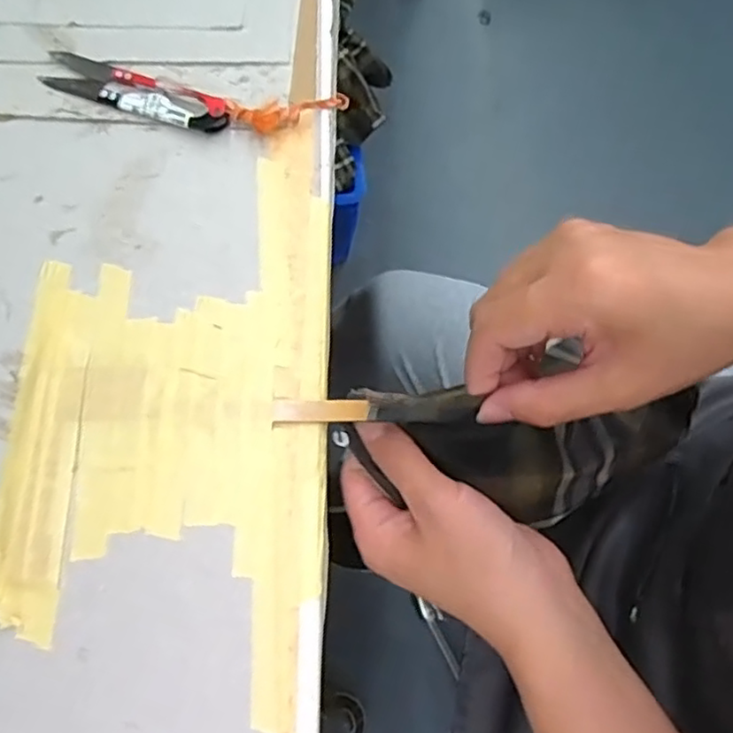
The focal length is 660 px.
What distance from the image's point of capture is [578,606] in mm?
279

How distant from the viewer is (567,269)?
24.3 centimetres

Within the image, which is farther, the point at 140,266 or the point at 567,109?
the point at 567,109

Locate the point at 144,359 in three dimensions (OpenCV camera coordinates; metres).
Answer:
(-0.099, -0.003, 0.297)

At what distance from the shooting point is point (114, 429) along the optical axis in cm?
28.5

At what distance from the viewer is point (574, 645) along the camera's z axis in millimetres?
263

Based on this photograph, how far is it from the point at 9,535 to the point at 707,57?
1.692 metres

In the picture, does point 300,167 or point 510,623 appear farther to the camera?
point 300,167

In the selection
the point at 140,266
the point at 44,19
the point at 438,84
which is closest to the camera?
the point at 140,266

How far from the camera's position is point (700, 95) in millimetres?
1462

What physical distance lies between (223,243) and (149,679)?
19.1 centimetres

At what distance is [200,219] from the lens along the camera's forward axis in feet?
1.057

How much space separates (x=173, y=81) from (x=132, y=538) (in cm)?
23.5

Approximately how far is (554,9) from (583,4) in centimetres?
7.0

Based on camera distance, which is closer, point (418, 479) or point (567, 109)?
point (418, 479)

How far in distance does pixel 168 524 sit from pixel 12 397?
92 mm

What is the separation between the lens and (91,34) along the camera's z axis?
1.188ft

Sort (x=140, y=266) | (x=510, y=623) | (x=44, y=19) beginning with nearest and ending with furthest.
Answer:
(x=510, y=623)
(x=140, y=266)
(x=44, y=19)

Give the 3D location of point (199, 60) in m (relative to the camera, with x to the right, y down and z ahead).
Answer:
(-0.090, -0.164, 0.356)

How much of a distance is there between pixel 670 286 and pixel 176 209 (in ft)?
0.739

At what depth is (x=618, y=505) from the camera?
0.419 meters

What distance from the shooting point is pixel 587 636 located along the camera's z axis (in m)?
0.270

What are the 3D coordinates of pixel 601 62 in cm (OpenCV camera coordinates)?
(52.4, -67.8, 147.8)
